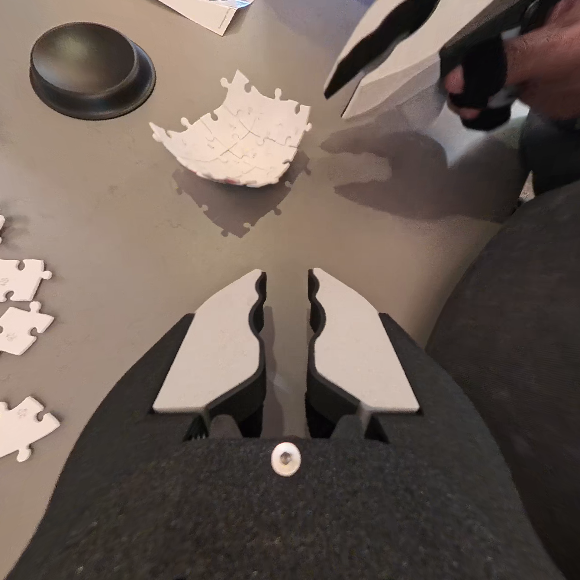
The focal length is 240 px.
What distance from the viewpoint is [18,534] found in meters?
0.13

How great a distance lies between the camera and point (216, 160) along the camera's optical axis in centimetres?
18.2

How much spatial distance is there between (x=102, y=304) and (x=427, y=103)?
27.3 cm

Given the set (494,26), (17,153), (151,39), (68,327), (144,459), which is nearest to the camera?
(144,459)

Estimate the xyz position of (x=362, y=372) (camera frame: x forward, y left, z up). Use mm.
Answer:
(71, -21, -24)

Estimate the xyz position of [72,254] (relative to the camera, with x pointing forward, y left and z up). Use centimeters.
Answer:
(16.5, 14.8, 2.4)

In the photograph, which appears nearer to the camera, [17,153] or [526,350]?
[526,350]

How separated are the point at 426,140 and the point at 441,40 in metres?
0.12

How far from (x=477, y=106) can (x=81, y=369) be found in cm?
30.7

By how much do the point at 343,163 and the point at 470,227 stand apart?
125mm

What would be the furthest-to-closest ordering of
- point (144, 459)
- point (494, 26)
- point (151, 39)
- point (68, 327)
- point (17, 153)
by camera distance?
point (151, 39) → point (17, 153) → point (68, 327) → point (494, 26) → point (144, 459)

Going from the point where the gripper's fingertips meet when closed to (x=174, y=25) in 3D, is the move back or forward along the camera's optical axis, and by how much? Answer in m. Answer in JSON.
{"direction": "forward", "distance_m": 0.080}

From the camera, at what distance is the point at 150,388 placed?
67mm

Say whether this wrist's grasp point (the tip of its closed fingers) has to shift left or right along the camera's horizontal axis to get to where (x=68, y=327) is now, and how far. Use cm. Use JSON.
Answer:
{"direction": "left", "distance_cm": 13.9}

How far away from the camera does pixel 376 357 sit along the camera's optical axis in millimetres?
76

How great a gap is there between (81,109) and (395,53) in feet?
0.73

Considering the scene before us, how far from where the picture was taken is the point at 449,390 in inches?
2.61

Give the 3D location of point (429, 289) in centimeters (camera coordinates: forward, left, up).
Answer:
(19.5, -11.2, 0.0)

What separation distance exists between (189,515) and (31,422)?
0.541 ft

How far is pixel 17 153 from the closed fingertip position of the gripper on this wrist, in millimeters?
217

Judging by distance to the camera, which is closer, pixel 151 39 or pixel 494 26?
pixel 494 26

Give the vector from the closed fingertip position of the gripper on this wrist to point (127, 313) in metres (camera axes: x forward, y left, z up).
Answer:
(0.018, 0.106, -0.025)

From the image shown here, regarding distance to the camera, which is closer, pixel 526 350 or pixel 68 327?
pixel 526 350

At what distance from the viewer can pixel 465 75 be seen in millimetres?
145

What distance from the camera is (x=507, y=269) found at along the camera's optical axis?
16.2 centimetres

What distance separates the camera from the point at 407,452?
5.4cm

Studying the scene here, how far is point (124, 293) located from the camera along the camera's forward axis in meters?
0.16
